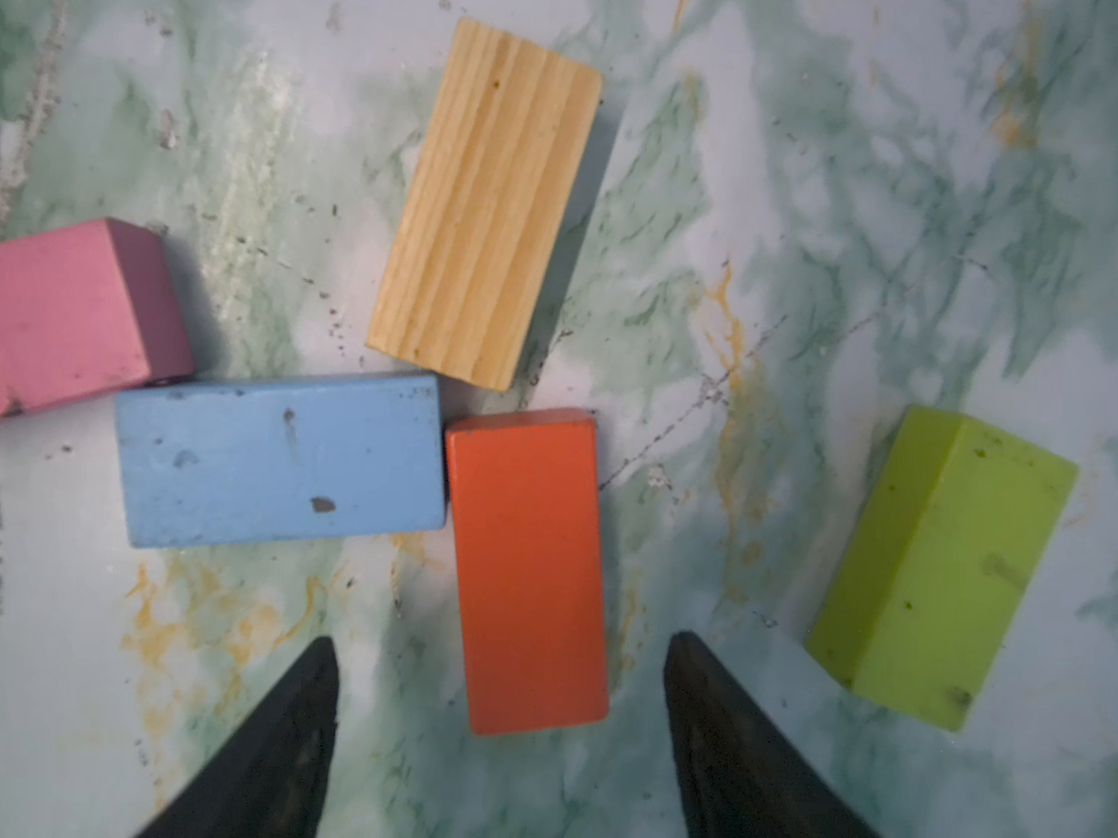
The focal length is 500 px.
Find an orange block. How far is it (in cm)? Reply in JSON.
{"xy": [527, 569], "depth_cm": 10.1}
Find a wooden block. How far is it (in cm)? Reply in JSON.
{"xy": [485, 201], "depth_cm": 9.5}
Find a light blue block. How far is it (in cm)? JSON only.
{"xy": [282, 460], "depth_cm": 9.7}
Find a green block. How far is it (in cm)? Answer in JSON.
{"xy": [940, 569], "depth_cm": 10.6}
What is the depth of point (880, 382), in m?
0.118
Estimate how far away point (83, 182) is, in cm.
10.2
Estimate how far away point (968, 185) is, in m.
0.116
